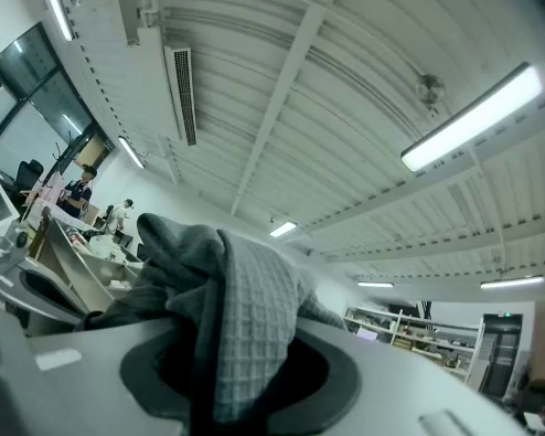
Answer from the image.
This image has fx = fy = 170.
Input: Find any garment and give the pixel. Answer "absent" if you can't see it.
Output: <233, 319>
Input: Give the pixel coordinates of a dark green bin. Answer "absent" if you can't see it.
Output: absent
